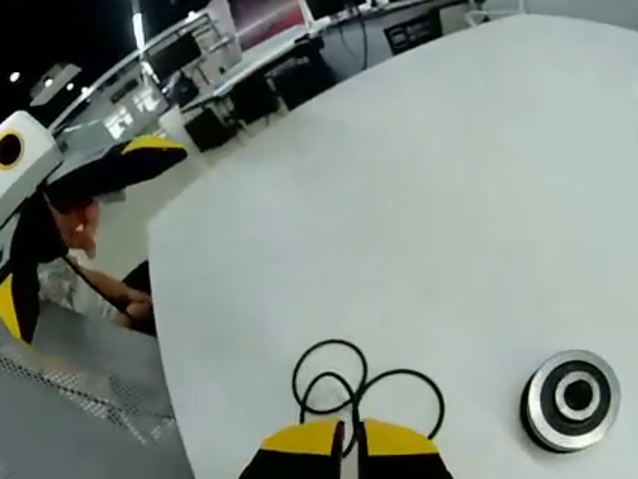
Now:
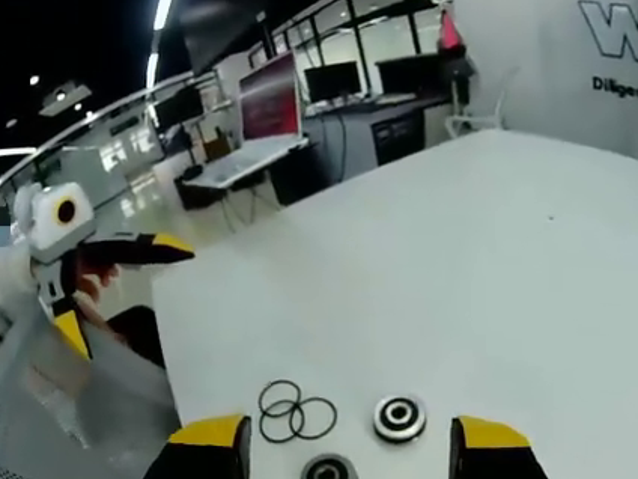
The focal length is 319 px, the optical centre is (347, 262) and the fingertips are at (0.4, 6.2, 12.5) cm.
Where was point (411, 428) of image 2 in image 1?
[598, 426]
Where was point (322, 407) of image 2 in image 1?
[416, 386]
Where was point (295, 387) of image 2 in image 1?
[357, 353]
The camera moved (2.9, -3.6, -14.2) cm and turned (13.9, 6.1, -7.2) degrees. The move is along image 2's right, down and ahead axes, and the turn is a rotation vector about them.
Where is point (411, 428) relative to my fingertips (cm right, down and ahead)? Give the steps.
Match in image 1: (598, 426)
Lens distortion: too large to triangulate
Estimated depth: about 21.5 cm
Right of the camera: about 4.9 cm
Down from the camera: about 12.6 cm
Offset = (right, down, depth) - fingertips = (4.9, 12.6, 21.5) - (0.4, 6.2, 12.5) = (4.5, 6.4, 9.0) cm
Would closing now pinch that exact spot? no
